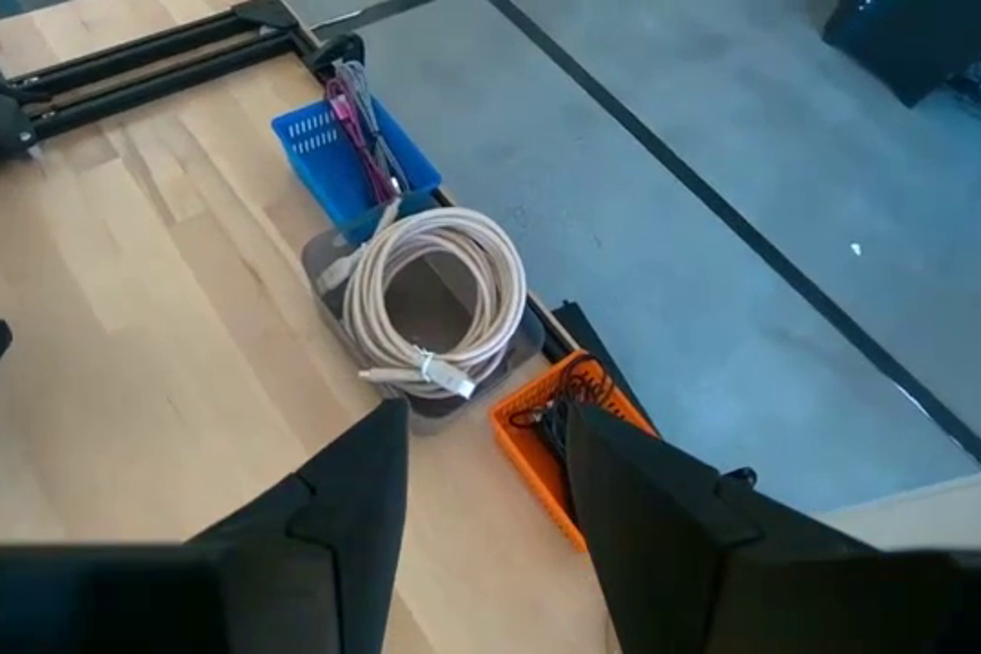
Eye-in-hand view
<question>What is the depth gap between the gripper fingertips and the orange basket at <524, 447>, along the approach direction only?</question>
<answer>36.0 centimetres.</answer>
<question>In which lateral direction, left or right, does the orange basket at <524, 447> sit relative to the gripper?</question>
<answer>Right.</answer>
